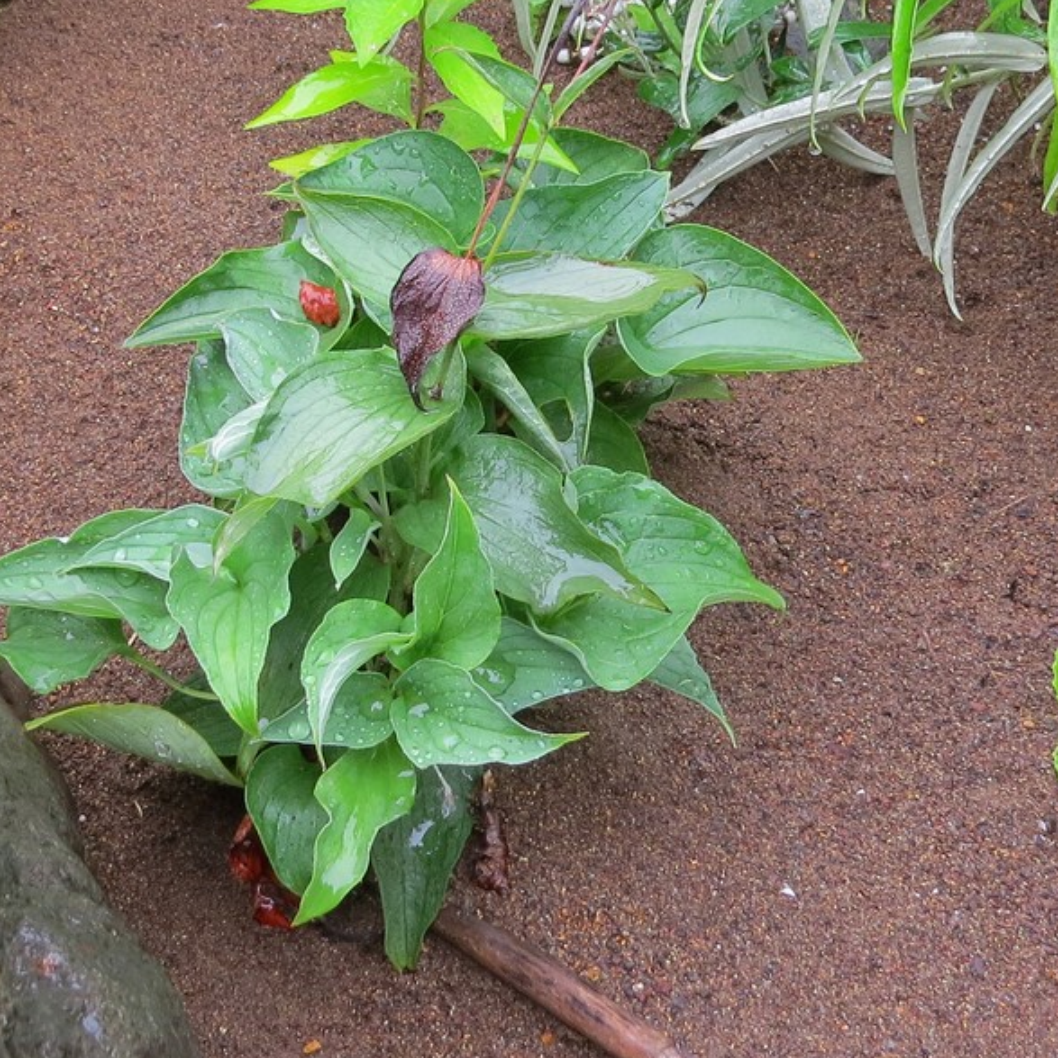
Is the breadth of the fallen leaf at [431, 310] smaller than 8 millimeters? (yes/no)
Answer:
No.
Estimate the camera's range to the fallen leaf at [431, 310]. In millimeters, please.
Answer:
Approx. 494 millimeters.
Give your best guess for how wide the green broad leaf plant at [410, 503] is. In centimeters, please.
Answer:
Approx. 21.9 centimeters.
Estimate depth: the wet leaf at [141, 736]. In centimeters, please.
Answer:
Approx. 54.4 centimeters.
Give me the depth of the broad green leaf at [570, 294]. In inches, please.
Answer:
Approx. 20.0 inches.
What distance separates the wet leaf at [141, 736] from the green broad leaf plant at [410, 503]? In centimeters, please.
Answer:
Approx. 10.3 centimeters.
